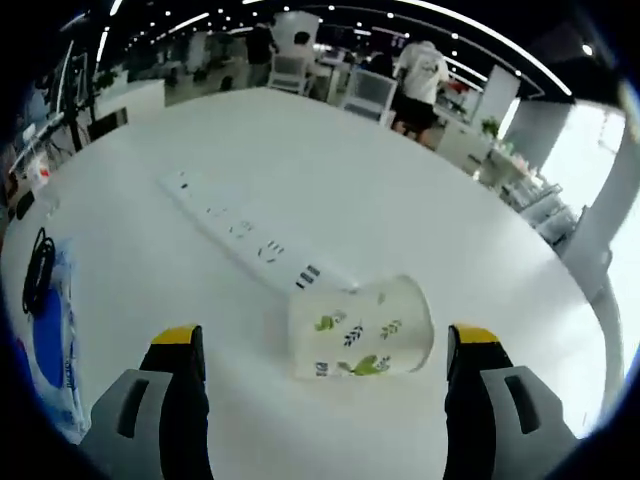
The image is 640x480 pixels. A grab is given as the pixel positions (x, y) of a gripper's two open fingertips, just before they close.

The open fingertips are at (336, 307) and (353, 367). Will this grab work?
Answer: No

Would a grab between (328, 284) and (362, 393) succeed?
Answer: Yes

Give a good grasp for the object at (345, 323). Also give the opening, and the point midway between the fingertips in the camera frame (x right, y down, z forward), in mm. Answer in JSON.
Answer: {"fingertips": [[344, 284], [362, 393]], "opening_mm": 78, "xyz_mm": [18, 63, 123]}

